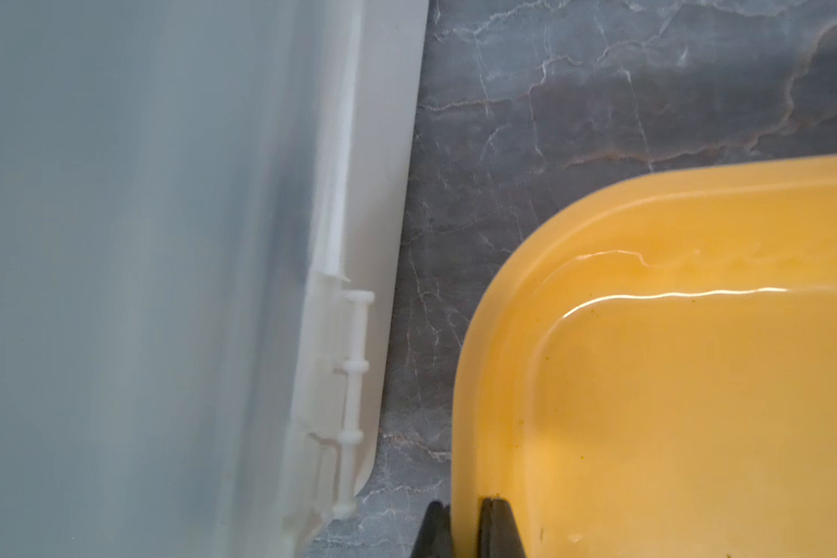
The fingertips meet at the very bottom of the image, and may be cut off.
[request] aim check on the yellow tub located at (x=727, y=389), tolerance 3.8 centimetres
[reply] No.
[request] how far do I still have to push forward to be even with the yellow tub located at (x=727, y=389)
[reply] 4.2 centimetres.
